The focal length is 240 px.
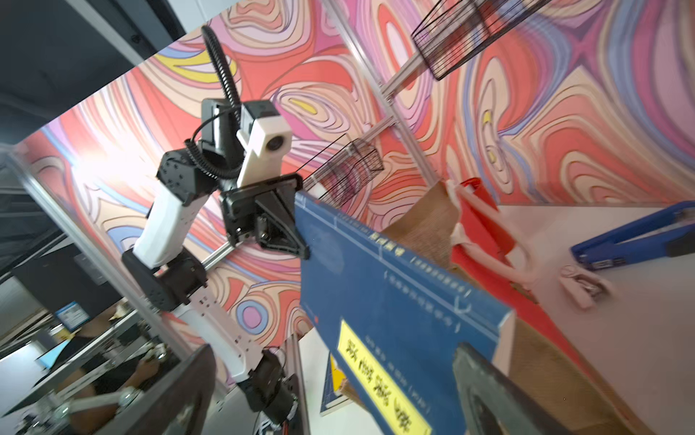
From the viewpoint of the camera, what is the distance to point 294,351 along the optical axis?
2.496 feet

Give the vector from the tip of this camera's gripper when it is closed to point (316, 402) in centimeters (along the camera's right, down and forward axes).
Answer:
(-4.1, 33.0, 44.0)

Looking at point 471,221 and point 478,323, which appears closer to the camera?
point 478,323

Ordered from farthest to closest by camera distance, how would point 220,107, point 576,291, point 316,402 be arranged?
1. point 316,402
2. point 576,291
3. point 220,107

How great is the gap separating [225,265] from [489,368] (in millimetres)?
857

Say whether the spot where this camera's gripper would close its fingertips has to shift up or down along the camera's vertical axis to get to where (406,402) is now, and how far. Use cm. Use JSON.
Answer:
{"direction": "down", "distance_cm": 6.8}

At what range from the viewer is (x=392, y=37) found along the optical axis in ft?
2.397

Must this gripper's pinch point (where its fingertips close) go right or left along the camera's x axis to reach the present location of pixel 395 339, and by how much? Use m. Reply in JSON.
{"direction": "right", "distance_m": 0.040}

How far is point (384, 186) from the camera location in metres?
0.926

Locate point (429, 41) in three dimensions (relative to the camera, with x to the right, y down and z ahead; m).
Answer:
(0.226, -0.391, 0.582)

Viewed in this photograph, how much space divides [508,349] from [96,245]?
985mm

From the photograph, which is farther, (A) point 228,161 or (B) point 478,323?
(A) point 228,161

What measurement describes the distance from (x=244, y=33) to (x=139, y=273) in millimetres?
734

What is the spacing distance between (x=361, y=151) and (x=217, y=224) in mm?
541

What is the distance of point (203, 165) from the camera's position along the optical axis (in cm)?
31.6

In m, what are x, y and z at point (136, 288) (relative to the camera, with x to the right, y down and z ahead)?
(-0.601, 0.200, 0.734)

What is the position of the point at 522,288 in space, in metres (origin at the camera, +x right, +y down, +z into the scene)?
(0.237, 0.084, 0.307)

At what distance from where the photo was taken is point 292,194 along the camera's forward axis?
0.285 m

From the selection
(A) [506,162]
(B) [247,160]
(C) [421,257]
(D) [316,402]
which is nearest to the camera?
(C) [421,257]

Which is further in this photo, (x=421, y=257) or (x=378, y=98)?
(x=378, y=98)

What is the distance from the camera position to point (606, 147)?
0.462 m

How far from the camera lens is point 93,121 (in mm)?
703

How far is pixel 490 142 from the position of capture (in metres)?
0.665

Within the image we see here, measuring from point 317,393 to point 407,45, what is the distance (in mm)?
889

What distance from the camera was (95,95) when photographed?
699 millimetres

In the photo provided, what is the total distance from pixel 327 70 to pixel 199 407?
0.937m

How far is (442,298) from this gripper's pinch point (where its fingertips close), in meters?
0.065
